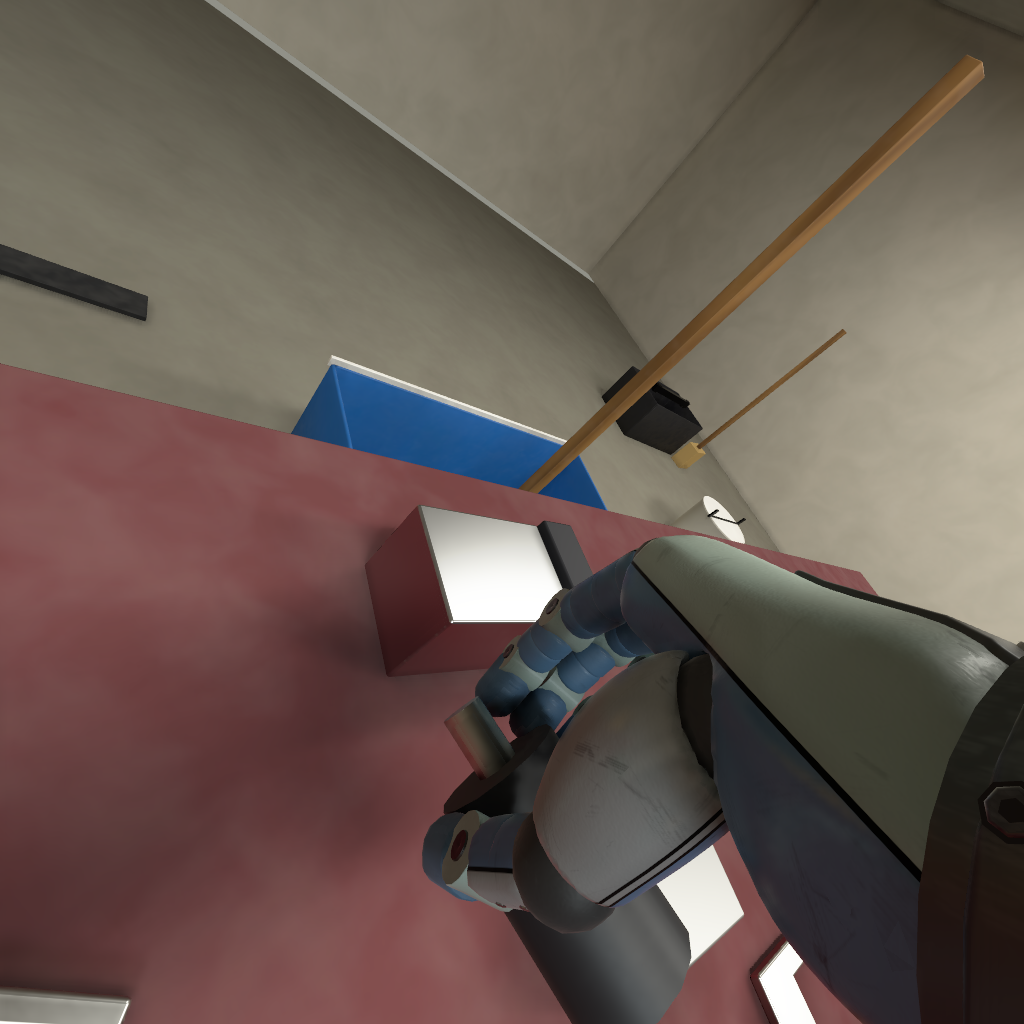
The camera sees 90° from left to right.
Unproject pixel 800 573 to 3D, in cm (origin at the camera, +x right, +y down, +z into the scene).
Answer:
(4.8, 1.0, 8.6)

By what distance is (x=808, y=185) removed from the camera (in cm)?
443.8

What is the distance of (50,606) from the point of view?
0.702 ft

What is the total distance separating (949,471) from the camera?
3.477 m

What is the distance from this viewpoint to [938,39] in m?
3.888

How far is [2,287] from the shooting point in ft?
3.957

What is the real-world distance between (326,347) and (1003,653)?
2068mm

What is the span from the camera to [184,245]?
1718 millimetres

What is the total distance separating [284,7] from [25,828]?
5.189 metres

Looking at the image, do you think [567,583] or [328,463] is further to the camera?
[328,463]

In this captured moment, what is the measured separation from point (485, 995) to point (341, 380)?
1132 millimetres

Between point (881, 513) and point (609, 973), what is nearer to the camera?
point (609, 973)

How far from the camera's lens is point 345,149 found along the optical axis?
3.316m

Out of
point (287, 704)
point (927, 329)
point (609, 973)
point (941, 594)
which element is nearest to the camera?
point (609, 973)

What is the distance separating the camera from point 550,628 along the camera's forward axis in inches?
5.64

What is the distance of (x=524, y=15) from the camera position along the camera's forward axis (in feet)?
13.263

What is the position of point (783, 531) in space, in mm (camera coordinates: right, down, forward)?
(2213, 159, 4184)

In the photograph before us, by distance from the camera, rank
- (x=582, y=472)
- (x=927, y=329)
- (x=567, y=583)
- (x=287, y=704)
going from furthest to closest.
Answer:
(x=927, y=329)
(x=582, y=472)
(x=567, y=583)
(x=287, y=704)

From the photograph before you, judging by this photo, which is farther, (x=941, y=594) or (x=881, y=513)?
(x=881, y=513)

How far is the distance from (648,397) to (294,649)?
10.918ft

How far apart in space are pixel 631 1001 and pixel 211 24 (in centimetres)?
468.9

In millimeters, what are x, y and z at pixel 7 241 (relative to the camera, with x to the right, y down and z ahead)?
(-1268, -680, 1290)

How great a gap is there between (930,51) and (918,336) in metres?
2.267
